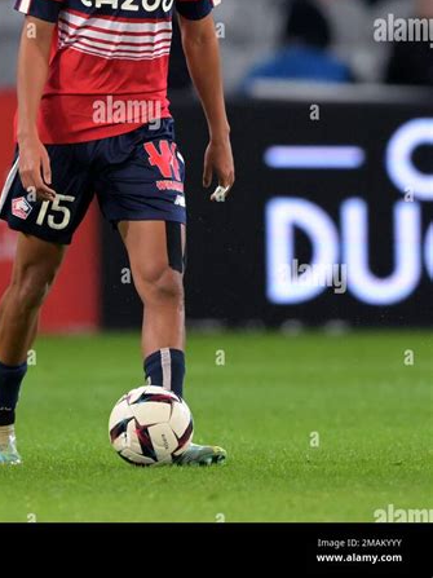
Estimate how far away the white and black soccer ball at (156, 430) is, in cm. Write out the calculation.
Edges: (108, 425), (193, 425)
Actual size: about 30.5 cm
Apparent size = 193 - 108 = 85 px
Focal length: about 2160 px
Depth = focal length * actual size / apparent size = 2160 * 30.5 / 85 = 775.1 cm
